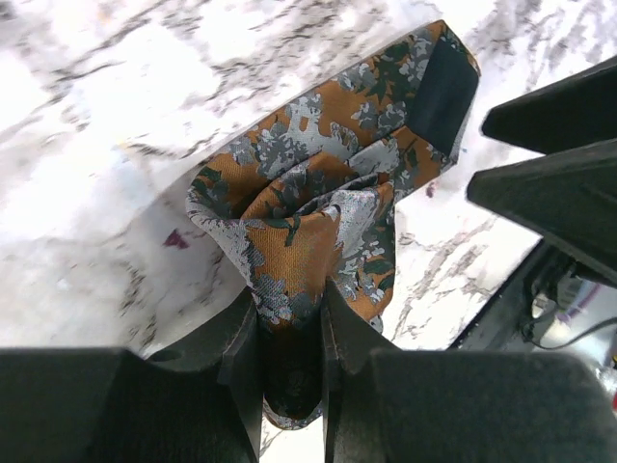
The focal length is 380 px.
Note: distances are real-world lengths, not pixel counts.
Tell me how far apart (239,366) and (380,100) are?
146mm

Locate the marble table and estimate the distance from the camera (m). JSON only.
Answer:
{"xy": [87, 145], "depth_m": 0.117}

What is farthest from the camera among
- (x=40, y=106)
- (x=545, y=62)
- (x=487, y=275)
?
(x=487, y=275)

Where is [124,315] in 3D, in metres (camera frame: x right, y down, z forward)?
(-0.069, 0.030, 0.139)

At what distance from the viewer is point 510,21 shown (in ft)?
0.750

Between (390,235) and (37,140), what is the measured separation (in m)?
0.134

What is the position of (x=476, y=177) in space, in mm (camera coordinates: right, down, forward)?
(61, -22, 140)

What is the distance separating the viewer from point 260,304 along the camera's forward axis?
10.6cm

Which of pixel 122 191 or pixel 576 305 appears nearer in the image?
pixel 122 191

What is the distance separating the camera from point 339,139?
0.553 feet

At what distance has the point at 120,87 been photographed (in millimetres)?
118

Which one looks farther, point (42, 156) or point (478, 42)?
point (478, 42)

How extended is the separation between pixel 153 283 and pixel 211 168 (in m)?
0.049

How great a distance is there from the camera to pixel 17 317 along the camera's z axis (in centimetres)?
11.9

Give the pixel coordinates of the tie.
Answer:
(328,204)

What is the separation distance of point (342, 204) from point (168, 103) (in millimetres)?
68

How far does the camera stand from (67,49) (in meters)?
0.108

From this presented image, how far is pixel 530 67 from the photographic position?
257 mm

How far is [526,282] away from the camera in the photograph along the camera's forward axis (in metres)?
0.353
